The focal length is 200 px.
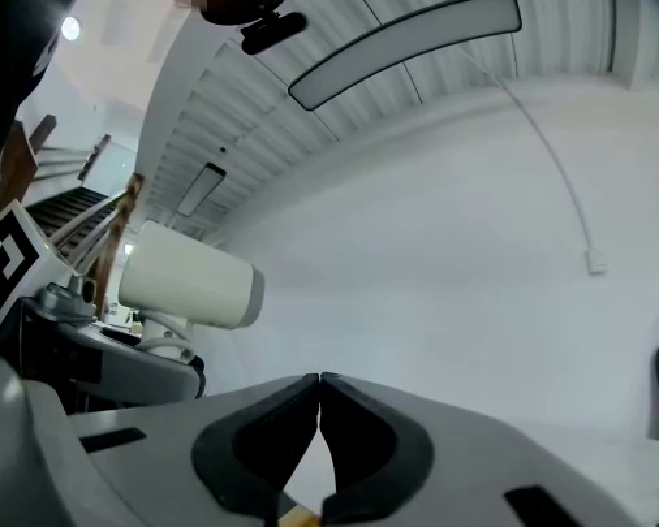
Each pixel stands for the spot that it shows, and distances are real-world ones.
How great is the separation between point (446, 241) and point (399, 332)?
472 mm

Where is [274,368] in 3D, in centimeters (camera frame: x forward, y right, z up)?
(119.5, -37.2, -71.2)

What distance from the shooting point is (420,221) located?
0.94 meters

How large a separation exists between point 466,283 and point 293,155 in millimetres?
1945

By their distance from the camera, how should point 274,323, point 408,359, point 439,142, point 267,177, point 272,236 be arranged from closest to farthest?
1. point 408,359
2. point 439,142
3. point 274,323
4. point 272,236
5. point 267,177

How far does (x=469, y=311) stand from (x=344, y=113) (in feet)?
5.57

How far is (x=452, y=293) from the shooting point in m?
0.76

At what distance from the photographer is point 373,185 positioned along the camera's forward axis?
3.944 ft

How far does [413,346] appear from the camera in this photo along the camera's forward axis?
77.8 centimetres

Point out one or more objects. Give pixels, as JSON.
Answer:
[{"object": "dryer", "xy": [190, 279]}]

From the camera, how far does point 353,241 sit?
1155mm

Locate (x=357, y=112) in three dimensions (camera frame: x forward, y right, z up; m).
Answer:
(1.424, 0.241, 1.267)

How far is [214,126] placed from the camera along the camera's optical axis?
1465mm

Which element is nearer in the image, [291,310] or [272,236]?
[291,310]

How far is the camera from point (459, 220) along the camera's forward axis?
82.7 cm

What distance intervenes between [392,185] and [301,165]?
1078 mm

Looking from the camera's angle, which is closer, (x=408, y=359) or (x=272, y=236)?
(x=408, y=359)

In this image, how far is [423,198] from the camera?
969mm
